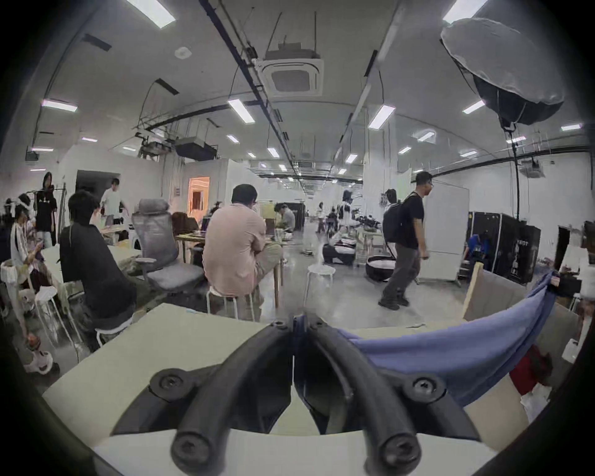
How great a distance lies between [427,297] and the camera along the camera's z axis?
6.810 feet

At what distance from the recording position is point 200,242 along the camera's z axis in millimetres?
1747

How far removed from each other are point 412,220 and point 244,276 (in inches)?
64.29

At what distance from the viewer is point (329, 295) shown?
7.429ft

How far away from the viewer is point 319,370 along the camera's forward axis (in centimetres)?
7.4

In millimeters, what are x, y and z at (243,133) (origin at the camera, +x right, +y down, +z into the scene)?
(-2127, -4116, 5934)

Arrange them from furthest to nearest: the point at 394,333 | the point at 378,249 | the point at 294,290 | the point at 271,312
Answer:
1. the point at 378,249
2. the point at 294,290
3. the point at 271,312
4. the point at 394,333

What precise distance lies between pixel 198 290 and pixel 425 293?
302.5cm

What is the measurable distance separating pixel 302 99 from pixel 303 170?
3.15m

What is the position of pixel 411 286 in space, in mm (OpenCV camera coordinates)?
(1890, 793, 2490)

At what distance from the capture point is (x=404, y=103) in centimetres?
372.7

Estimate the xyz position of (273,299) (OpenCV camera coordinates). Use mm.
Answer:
(-305, 748, 2074)

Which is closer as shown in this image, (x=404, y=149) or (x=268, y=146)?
(x=404, y=149)

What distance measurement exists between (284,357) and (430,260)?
3390 millimetres

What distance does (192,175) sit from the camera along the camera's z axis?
5.89 meters

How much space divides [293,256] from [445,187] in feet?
11.17

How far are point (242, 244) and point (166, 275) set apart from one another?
888 millimetres

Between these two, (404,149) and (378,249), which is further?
(404,149)

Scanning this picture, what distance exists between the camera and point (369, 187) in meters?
5.09

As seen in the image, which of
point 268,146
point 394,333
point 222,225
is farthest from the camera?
point 268,146

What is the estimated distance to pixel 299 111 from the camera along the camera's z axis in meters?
5.09

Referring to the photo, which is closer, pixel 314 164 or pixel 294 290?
pixel 294 290

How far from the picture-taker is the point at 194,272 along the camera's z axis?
4.820 ft
